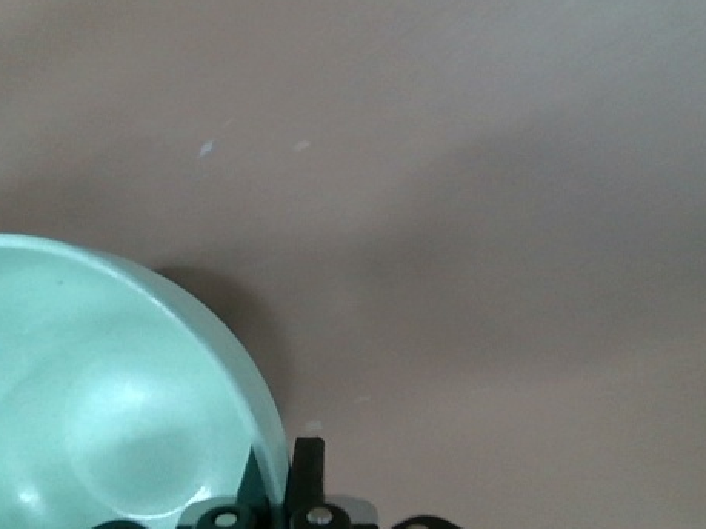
Check whether the distance from the camera to the point at (396, 362) is below 11 in. (yes/no)
No
The point at (419, 76) to the point at (689, 262), how far? Roughly is fine.
7 in
Can you measure the point at (423, 289) to the point at (396, 362)? Roughly is fine.
2 in
How far is the point at (185, 14) from the point at (409, 29)? Roughly is fine.
5 in
